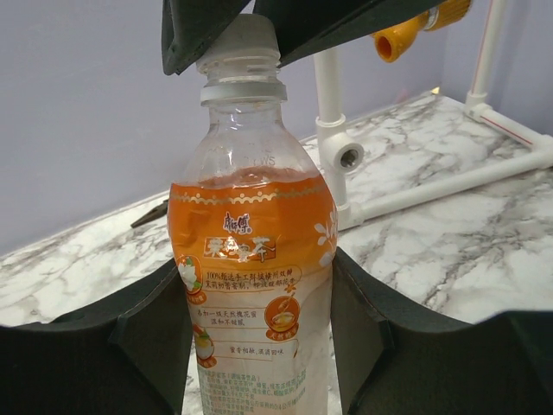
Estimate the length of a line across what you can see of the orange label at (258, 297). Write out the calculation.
True size ≈ 4.9 cm
Endpoints: (188, 302), (329, 293)
Apparent size = √((329 − 188)² + (302 − 293)²) = 141 px
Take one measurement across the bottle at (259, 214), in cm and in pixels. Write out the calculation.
True size ≈ 5.8 cm
Endpoints: (168, 214), (335, 214)
Apparent size = 335 − 168 = 167 px
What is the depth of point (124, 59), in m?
0.499
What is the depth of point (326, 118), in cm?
37.3
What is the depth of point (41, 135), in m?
0.504
